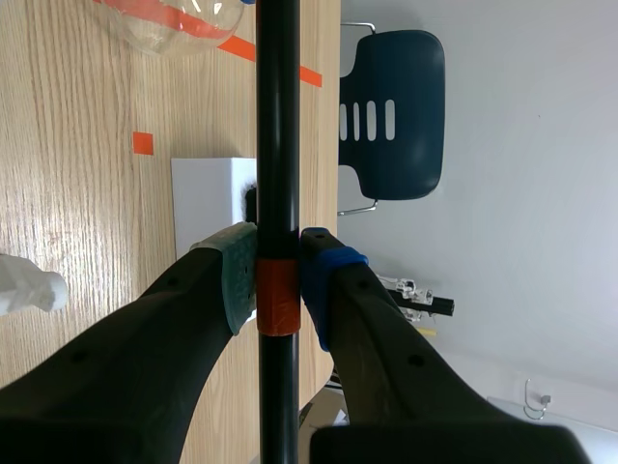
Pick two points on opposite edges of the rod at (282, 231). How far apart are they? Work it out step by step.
Physical span ~ 1.3 cm
Endpoints: (257, 232), (298, 231)
Span in pixels = sqrt((298 - 257)**2 + (232 - 231)**2) = 41 px
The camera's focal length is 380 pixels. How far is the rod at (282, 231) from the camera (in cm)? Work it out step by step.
Depth = focal length * physical span / span in pixels = 380 * 1.3 / 41 = 12.0 cm
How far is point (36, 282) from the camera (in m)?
0.233
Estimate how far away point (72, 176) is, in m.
0.283
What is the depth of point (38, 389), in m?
0.055
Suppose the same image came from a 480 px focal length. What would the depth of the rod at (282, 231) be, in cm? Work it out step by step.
Depth = focal length * physical span / span in pixels = 480 * 1.3 / 41 = 15.2 cm
